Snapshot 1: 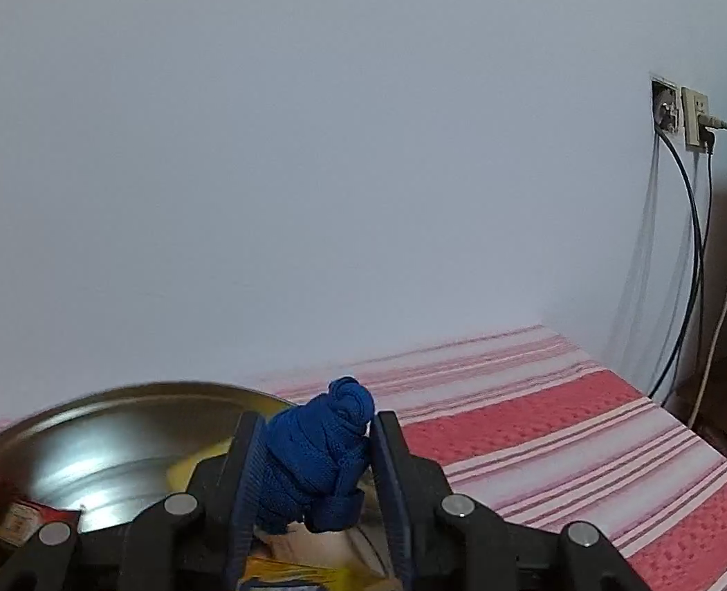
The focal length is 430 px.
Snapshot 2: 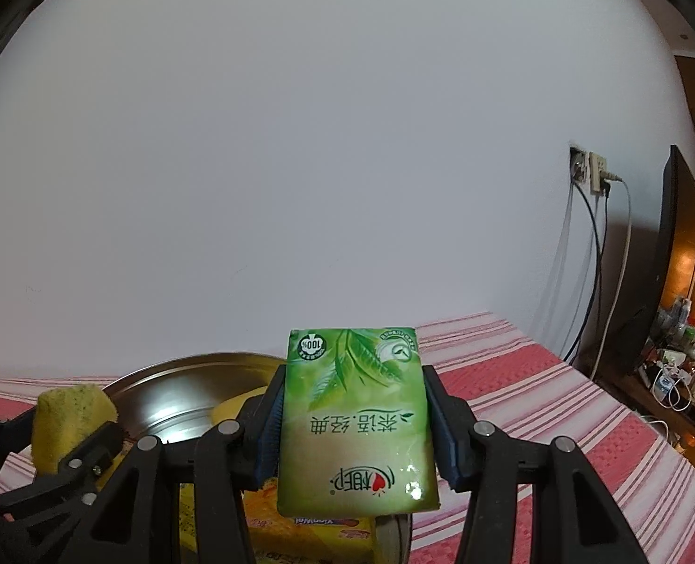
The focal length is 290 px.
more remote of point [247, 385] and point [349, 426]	point [247, 385]
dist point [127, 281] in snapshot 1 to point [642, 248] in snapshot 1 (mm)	605
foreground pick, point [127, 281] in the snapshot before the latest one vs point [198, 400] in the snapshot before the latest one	point [198, 400] in the snapshot before the latest one
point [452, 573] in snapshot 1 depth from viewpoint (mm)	67
